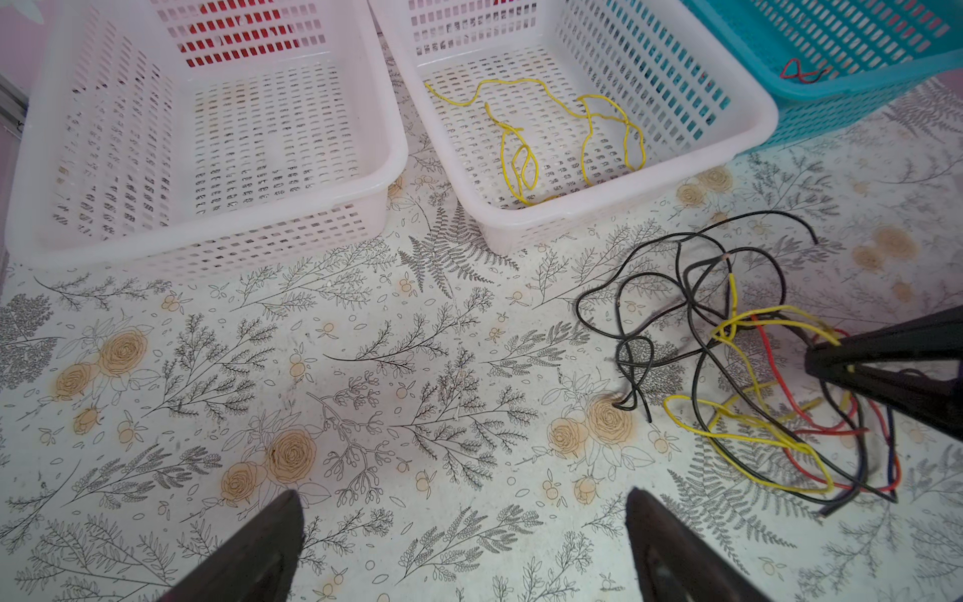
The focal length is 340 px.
- the white perforated plastic basket at 633,51 approach depth from the jaw tips: 36.6 cm.
- finger alignment to the white perforated plastic basket at 633,51: Right by 17.9 cm; up by 16.1 cm.
